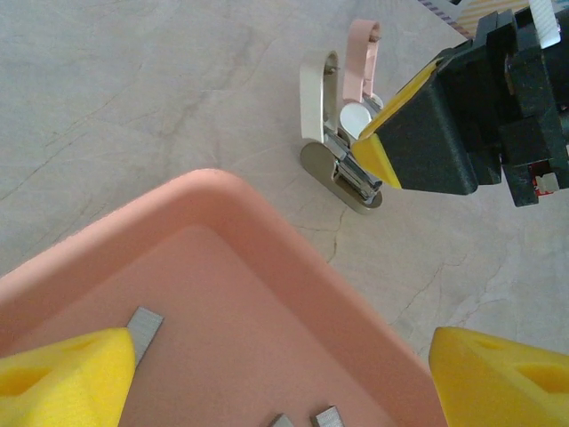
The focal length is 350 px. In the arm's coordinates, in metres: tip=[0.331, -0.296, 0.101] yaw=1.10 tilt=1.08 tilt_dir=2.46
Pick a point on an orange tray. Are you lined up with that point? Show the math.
Orange tray: pixel (265, 335)
Spot straight below the gripper: (215, 387)
Error right in the image ~ 0.023 m
Error up in the image ~ 0.024 m
Image right, in the arm's axes = (cos(yaw), sin(yaw)) = (cos(1.10), sin(1.10)) = (0.454, 0.891)
Image up, in the arm's axes = (-sin(yaw), cos(yaw)) = (-0.891, 0.454)
Move = error right * image right + error up * image up = 0.023 * (0.454, 0.891) + 0.024 * (-0.891, 0.454) = (-0.011, 0.031) m
Target = tip + move = (0.331, -0.296) + (-0.011, 0.031) = (0.320, -0.265) m
Length of the move = sqrt((-0.011)**2 + 0.031**2) = 0.033 m
Lined up (within 0.02 m)? 0.033 >= 0.02, so no
